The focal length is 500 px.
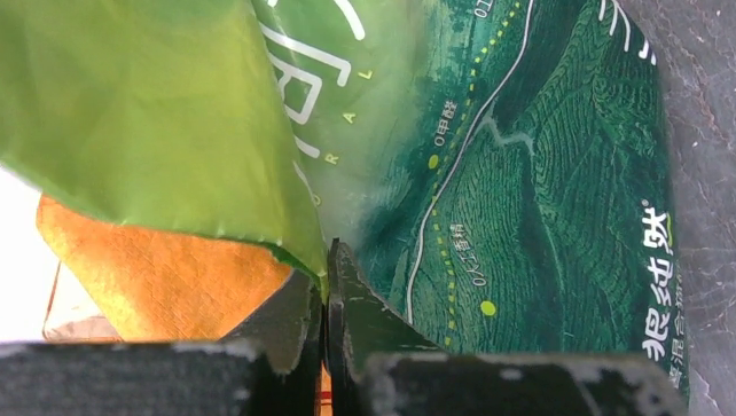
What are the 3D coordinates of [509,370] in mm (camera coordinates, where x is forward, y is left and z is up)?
(34, -9, -11)

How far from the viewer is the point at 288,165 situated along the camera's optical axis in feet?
0.411

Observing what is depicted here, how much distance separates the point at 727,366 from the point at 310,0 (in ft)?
0.862

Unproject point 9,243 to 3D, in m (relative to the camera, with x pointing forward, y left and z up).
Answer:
(0.457, 0.348, -0.035)

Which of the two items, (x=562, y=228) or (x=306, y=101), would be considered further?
(x=562, y=228)

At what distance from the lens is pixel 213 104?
0.358 ft

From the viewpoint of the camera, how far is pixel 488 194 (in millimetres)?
174

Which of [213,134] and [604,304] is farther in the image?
[604,304]

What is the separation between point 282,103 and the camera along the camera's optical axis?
0.135 meters

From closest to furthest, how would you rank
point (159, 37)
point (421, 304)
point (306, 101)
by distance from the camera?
point (159, 37), point (306, 101), point (421, 304)

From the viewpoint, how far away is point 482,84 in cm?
16.6

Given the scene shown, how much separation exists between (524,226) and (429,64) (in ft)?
0.217

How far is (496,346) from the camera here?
17.0 cm

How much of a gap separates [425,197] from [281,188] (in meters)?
0.062

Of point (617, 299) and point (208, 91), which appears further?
point (617, 299)

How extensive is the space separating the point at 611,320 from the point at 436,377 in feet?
0.558

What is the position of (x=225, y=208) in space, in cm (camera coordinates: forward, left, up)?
(10.3, 3.0, 0.0)

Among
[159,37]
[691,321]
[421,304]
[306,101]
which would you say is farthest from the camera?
[691,321]

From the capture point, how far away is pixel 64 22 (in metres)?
0.088

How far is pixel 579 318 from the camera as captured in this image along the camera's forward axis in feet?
0.582

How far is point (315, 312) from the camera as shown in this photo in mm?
95

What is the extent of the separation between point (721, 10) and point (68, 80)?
27.6 centimetres

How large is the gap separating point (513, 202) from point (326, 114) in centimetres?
7.5
